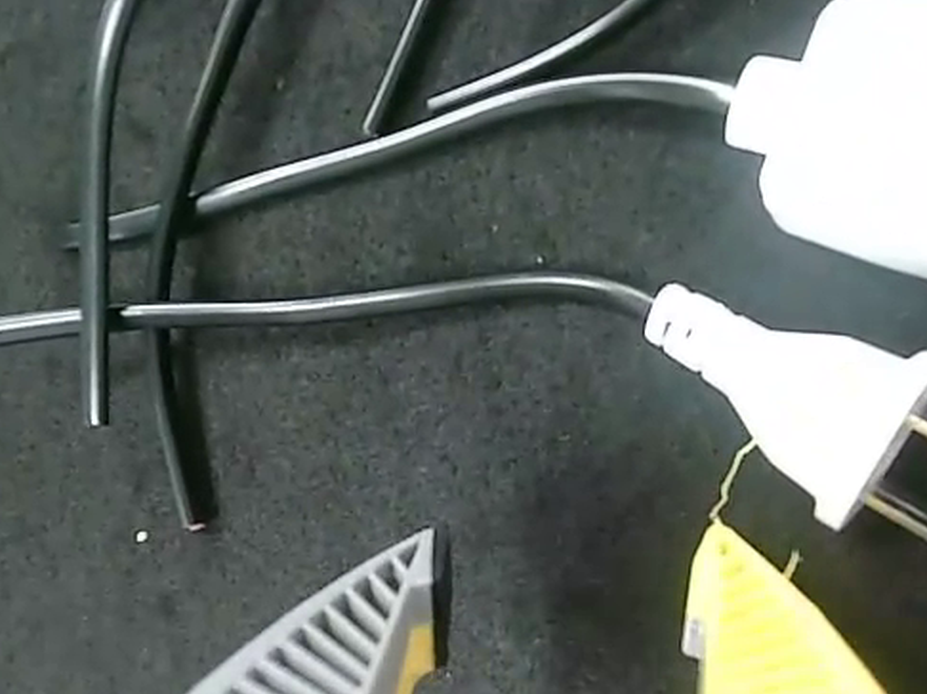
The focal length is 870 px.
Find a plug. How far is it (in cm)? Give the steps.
Location: (830, 405)
Endpoints: (814, 502), (858, 340)
Size in pixels = √((858 - 814)² + (502 - 340)²) = 168 px
Real size ≈ 2.2 cm
Depth = focal length · real size / size in pixels = 870 · 2.2 / 168 = 11.4 cm
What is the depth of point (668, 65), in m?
0.13
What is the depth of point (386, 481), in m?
0.15
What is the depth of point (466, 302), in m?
0.14
